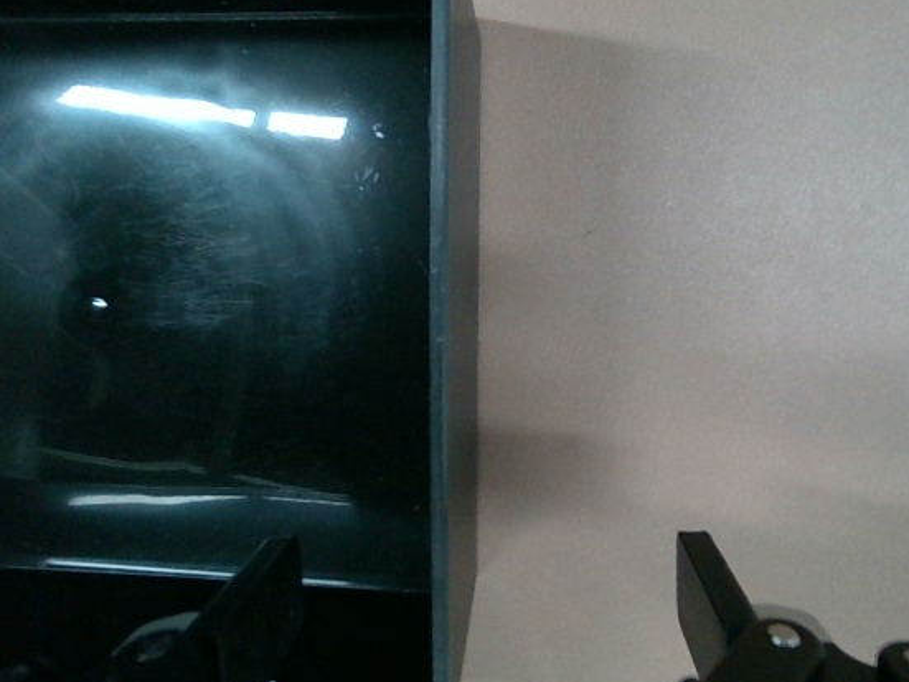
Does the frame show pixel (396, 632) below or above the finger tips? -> Below.
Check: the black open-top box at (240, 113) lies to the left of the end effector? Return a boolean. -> True
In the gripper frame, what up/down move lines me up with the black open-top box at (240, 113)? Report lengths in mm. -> 125 mm up.
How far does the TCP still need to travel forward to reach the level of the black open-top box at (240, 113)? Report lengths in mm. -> Approximately 87 mm.
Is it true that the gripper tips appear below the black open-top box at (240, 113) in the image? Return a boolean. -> True.
